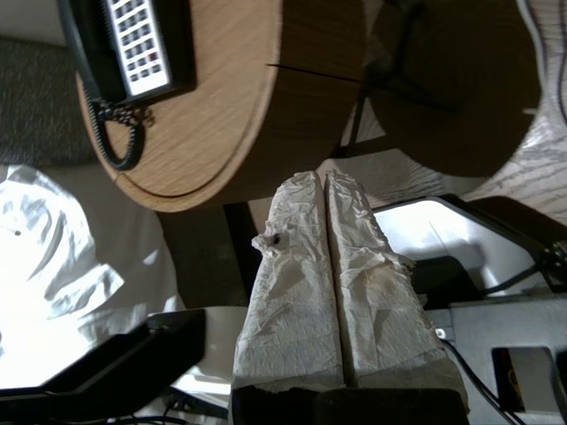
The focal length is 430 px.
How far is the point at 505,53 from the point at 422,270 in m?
0.434

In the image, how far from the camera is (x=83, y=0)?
47.7cm

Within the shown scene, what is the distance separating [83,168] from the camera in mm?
916

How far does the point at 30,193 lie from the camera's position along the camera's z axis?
81.5 cm

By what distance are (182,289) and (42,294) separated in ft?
1.023

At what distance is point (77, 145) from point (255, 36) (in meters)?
0.633

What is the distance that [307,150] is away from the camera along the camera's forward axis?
1.592 ft

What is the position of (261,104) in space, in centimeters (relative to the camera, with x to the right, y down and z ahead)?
(-2.2, -10.4, 40.8)

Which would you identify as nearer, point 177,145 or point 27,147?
point 177,145

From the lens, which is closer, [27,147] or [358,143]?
[27,147]

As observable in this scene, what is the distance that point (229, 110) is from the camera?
17.37 inches

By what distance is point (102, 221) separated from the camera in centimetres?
91.6

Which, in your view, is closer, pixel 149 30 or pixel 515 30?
pixel 149 30

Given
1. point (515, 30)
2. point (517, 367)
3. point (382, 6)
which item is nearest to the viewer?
point (517, 367)

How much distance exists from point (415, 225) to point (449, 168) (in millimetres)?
259

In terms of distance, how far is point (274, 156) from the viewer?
1.497ft

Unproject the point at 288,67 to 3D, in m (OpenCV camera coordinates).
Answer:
(0.004, -0.138, 0.405)

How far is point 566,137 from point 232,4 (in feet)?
2.086

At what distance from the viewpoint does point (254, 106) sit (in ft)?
1.367

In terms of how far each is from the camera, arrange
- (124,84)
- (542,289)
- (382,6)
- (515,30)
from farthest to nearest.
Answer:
(382,6) > (515,30) > (542,289) > (124,84)

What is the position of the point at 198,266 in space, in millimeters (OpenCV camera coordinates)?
(-215, 136, 1074)

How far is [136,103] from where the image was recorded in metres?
0.516

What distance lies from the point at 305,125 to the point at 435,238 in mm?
333
